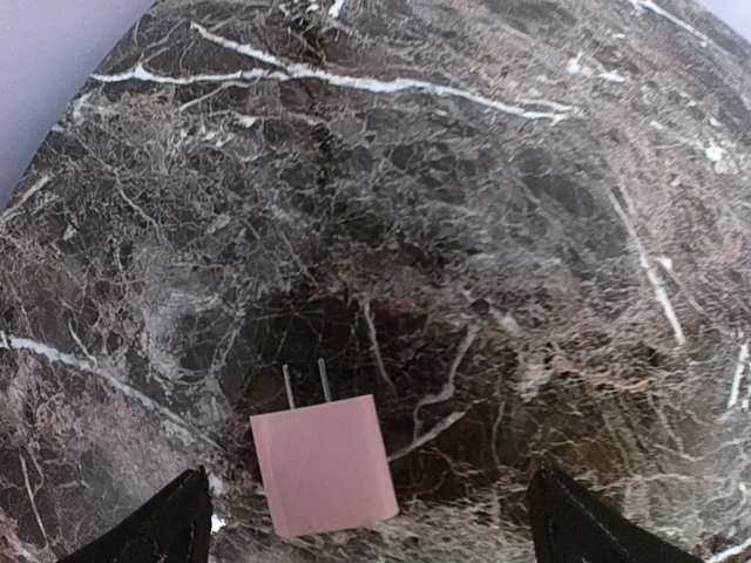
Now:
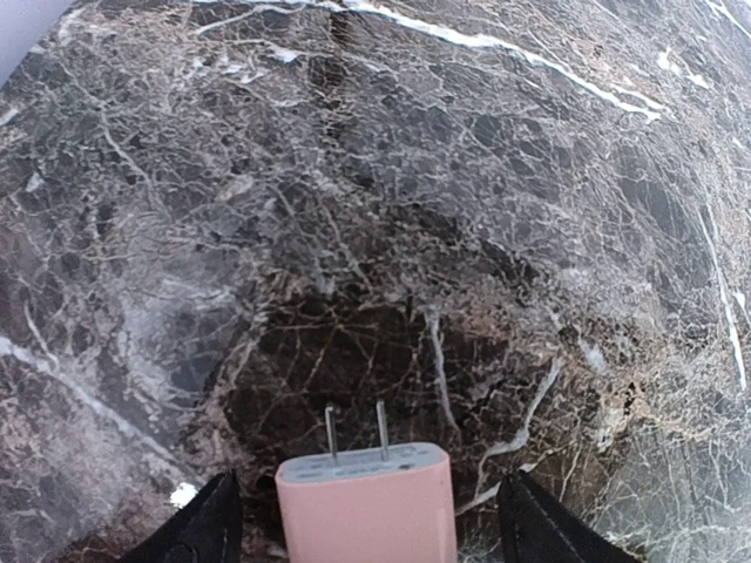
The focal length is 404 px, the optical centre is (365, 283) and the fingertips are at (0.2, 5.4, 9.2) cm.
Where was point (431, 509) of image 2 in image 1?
[361, 433]
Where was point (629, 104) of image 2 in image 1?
[534, 112]
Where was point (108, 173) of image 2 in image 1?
[126, 221]
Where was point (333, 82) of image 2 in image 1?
[282, 138]
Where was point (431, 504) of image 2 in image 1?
[361, 429]
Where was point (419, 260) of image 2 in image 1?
[351, 261]
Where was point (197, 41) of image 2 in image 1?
[181, 116]
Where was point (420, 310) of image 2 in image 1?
[354, 297]
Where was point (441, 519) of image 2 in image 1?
[371, 442]
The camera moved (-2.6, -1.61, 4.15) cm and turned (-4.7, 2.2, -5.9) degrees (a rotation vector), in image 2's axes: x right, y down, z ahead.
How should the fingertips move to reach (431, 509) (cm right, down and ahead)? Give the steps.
Match in image 1: (361, 433)
Lens distortion: too large to triangulate
Depth ≈ 8.1 cm
Right of the camera ≈ 1.5 cm
Down from the camera ≈ 5.2 cm
Offset = (right, down, depth) − fingertips = (1.5, 5.2, 8.1) − (0.2, 5.4, 9.2) = (1.3, -0.2, -1.1) cm
Between the fingers? yes
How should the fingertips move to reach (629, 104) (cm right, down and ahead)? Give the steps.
Match in image 1: (534, 112)
Lens distortion: too large to triangulate
Depth ≈ 14.0 cm
Right of the camera ≈ 11.7 cm
Down from the camera ≈ -7.9 cm
Offset = (right, down, depth) − fingertips = (11.7, -7.9, 14.0) − (0.2, 5.4, 9.2) = (11.5, -13.3, 4.8) cm
Between the fingers? no
